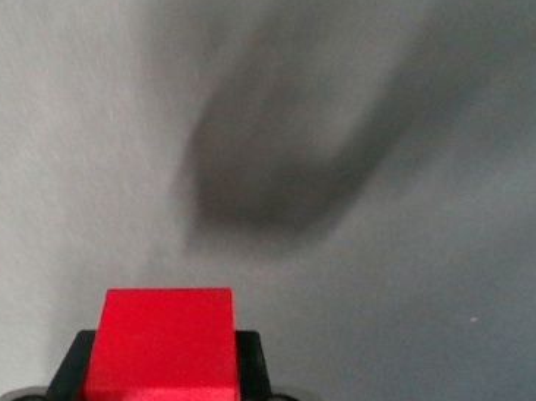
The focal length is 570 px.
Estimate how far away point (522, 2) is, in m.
0.141
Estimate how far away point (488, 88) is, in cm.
15.4
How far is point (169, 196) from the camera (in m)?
0.187
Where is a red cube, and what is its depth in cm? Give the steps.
Location: (161, 382)
Edges: (85, 385), (237, 383)
Span in the image = sqrt((237 - 85)^2 + (385 - 383)^2) = 152 px
Real span ≈ 3.4 cm
Depth = focal length * real span / span in the image = 570 * 3.4 / 152 = 12.8 cm
